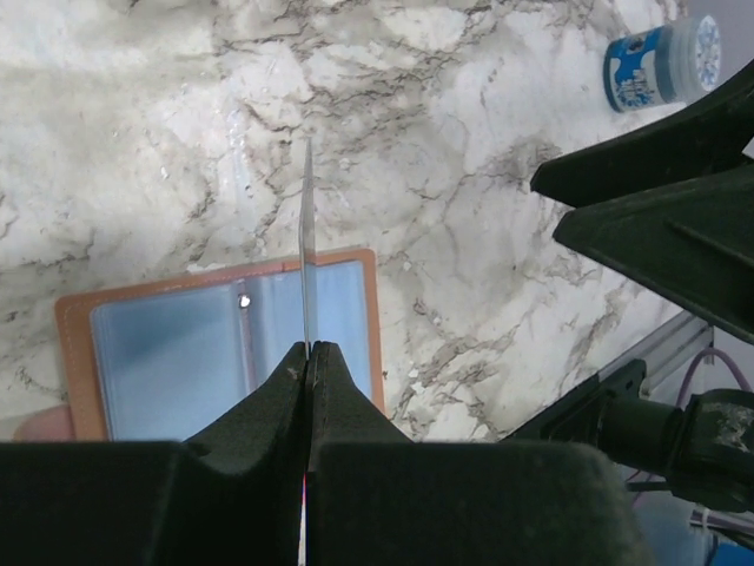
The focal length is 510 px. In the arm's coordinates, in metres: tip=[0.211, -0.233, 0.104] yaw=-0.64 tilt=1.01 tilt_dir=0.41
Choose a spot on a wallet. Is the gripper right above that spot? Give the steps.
Wallet: pixel (174, 342)
Going straight down, the gripper lands at: (190, 325)
Offset right in the picture ≈ -0.007 m
Offset up in the picture ≈ -0.006 m
Picture right, in the arm's axes = (cos(yaw), sin(yaw)) = (cos(-0.64), sin(-0.64)) = (0.802, -0.597)
Picture up, in the arm's axes = (-sin(yaw), cos(yaw)) = (0.597, 0.802)
Move = offset right × picture right + offset up × picture up = -0.007 × (0.802, -0.597) + (-0.006) × (0.597, 0.802) = (-0.009, -0.001) m
Goal = tip + move = (0.211, -0.233) + (-0.009, -0.001) = (0.202, -0.234) m
Distance to move = √((-0.009)² + (-0.001)²) = 0.009 m
Lined up (within 0.02 m)? 0.009 < 0.02, so yes
